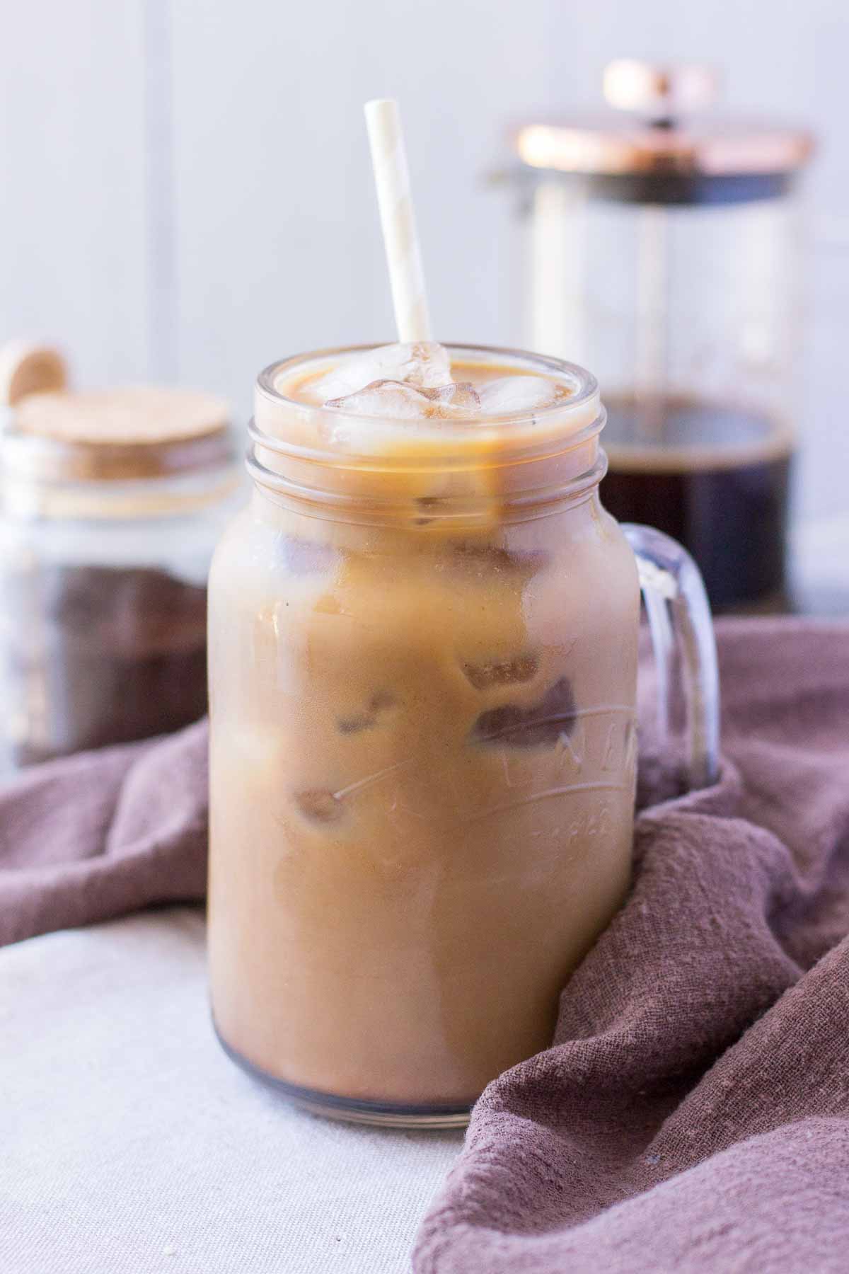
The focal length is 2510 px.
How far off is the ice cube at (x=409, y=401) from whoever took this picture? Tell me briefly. 17.7 inches or so.
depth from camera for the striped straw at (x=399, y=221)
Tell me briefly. Looks like 18.6 inches.
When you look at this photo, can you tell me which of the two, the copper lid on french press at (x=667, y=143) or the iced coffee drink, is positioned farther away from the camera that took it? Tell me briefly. the copper lid on french press
